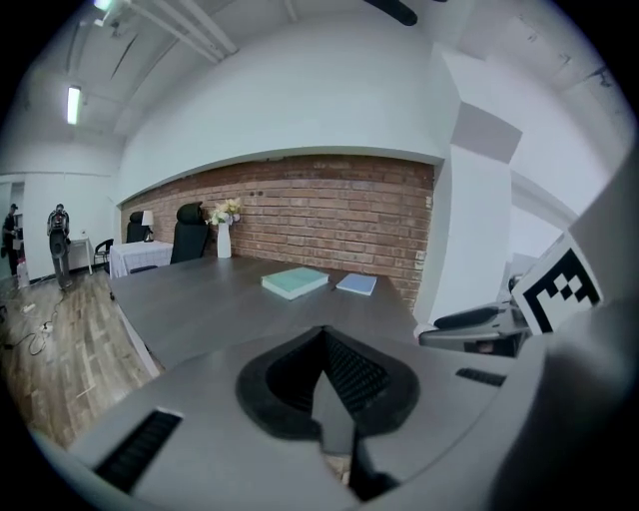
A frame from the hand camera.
[request] Work out how far the spot at x=405, y=230 is from the camera's viewpoint.
[reply] 770 mm
[request] Measured from the camera, is the spot at x=267, y=226 farther than the spot at x=407, y=212?
[reply] Yep
[request] how far away is the spot at x=375, y=122 from the camera in this shot
[reply] 588 mm
[request] Range to the spot at x=198, y=210?
[reply] 940 mm
[request] What is the depth value of the spot at x=226, y=191?
[reply] 983 mm
